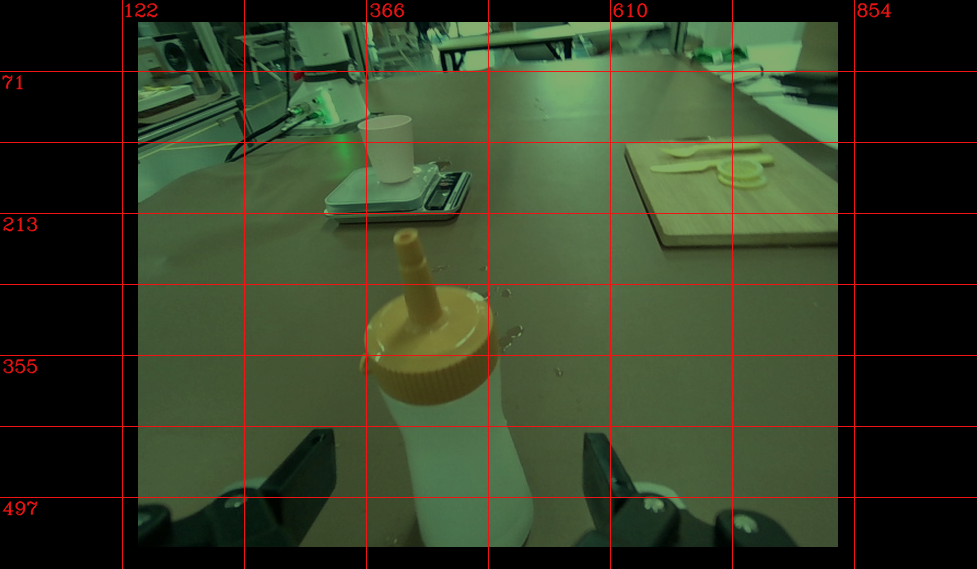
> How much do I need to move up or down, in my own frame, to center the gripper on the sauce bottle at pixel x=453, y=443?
0.7 centimetres down
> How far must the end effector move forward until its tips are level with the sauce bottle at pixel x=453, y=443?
1.1 centimetres
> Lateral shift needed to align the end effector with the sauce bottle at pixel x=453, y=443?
0.5 centimetres to the left
